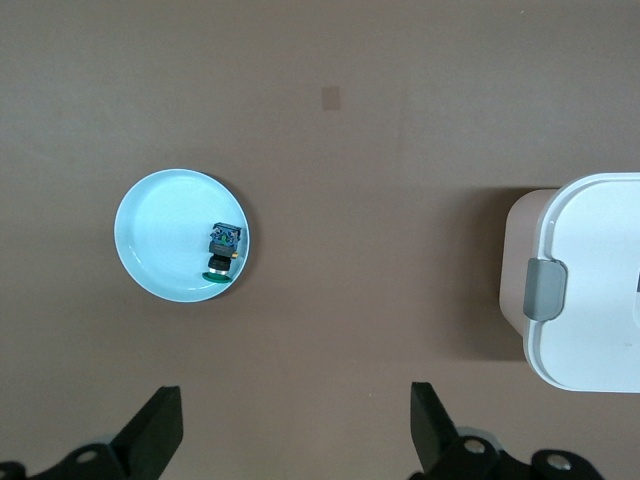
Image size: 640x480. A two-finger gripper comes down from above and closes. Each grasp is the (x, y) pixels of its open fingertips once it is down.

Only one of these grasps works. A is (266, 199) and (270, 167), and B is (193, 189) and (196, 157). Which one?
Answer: B

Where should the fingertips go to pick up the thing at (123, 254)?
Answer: [[208, 236], [253, 257]]

